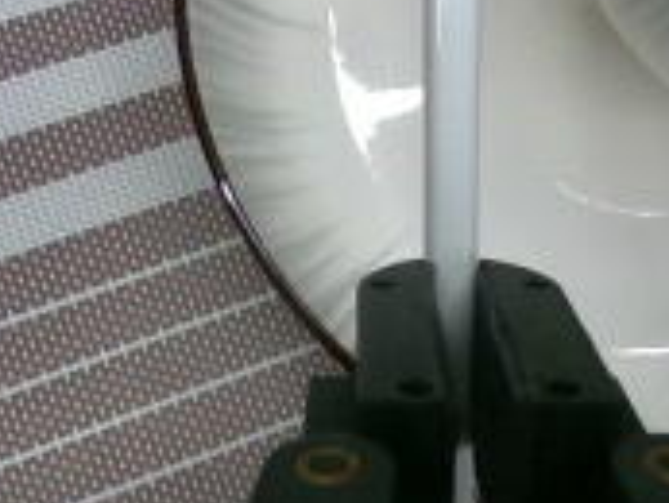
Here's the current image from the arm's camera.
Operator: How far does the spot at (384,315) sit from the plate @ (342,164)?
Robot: 7.9 centimeters
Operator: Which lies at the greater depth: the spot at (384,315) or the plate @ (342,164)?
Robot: the plate @ (342,164)
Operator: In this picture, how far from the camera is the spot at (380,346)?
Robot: 8.6 centimeters
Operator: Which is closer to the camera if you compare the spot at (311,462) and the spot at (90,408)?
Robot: the spot at (311,462)
